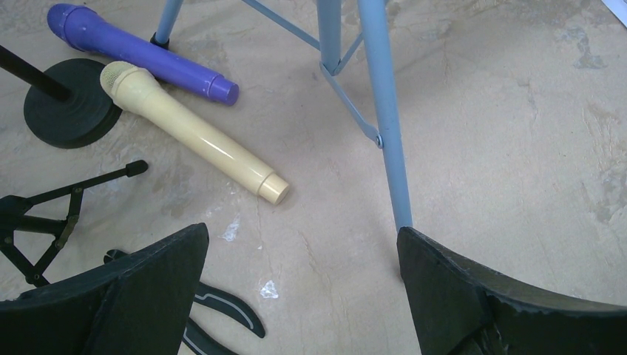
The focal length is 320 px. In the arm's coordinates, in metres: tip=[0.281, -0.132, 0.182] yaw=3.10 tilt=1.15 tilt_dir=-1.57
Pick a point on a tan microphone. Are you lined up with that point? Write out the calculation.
Tan microphone: at (131, 86)
Spot straight below the gripper: (324, 257)
Gap right in the picture ~ -0.196 m
Gap up in the picture ~ 0.166 m
Picture right, in the arm's axes = (cos(yaw), sin(yaw)) = (cos(3.10), sin(3.10)) = (-0.999, 0.042)
Picture up, in the arm's axes = (-sin(yaw), cos(yaw)) = (-0.042, -0.999)
Move = gap right * picture right + gap up * picture up = -0.196 * (-0.999, 0.042) + 0.166 * (-0.042, -0.999) = (0.189, -0.174) m
New position = tip + move = (0.281, -0.132) + (0.189, -0.174) = (0.470, -0.306) m
Distance to move = sqrt(0.189**2 + (-0.174)**2) = 0.257 m
Lined up (within 0.02 m)? 0.257 >= 0.02, so no
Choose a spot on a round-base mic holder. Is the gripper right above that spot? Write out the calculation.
Round-base mic holder: at (68, 122)
Spot straight below the gripper: (324, 257)
Gap right in the picture ~ -0.282 m
Gap up in the picture ~ 0.141 m
Picture right, in the arm's axes = (cos(yaw), sin(yaw)) = (cos(3.10), sin(3.10)) = (-0.999, 0.042)
Picture up, in the arm's axes = (-sin(yaw), cos(yaw)) = (-0.042, -0.999)
Move = gap right * picture right + gap up * picture up = -0.282 * (-0.999, 0.042) + 0.141 * (-0.042, -0.999) = (0.276, -0.153) m
New position = tip + move = (0.281, -0.132) + (0.276, -0.153) = (0.557, -0.285) m
Distance to move = sqrt(0.276**2 + (-0.153)**2) = 0.316 m
Lined up (within 0.02 m)? 0.316 >= 0.02, so no
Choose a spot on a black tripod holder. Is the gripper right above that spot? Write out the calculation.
Black tripod holder: at (16, 205)
Spot straight below the gripper: (324, 257)
Gap right in the picture ~ -0.245 m
Gap up in the picture ~ 0.034 m
Picture right, in the arm's axes = (cos(yaw), sin(yaw)) = (cos(3.10), sin(3.10)) = (-0.999, 0.042)
Picture up, in the arm's axes = (-sin(yaw), cos(yaw)) = (-0.042, -0.999)
Move = gap right * picture right + gap up * picture up = -0.245 * (-0.999, 0.042) + 0.034 * (-0.042, -0.999) = (0.243, -0.044) m
New position = tip + move = (0.281, -0.132) + (0.243, -0.044) = (0.524, -0.176) m
Distance to move = sqrt(0.243**2 + (-0.044)**2) = 0.247 m
Lined up (within 0.02 m)? 0.247 >= 0.02, so no
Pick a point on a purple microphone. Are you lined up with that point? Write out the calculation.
Purple microphone: at (77, 25)
Spot straight below the gripper: (324, 257)
Gap right in the picture ~ -0.272 m
Gap up in the picture ~ 0.245 m
Picture right, in the arm's axes = (cos(yaw), sin(yaw)) = (cos(3.10), sin(3.10)) = (-0.999, 0.042)
Picture up, in the arm's axes = (-sin(yaw), cos(yaw)) = (-0.042, -0.999)
Move = gap right * picture right + gap up * picture up = -0.272 * (-0.999, 0.042) + 0.245 * (-0.042, -0.999) = (0.261, -0.256) m
New position = tip + move = (0.281, -0.132) + (0.261, -0.256) = (0.542, -0.388) m
Distance to move = sqrt(0.261**2 + (-0.256)**2) = 0.366 m
Lined up (within 0.02 m)? 0.366 >= 0.02, so no
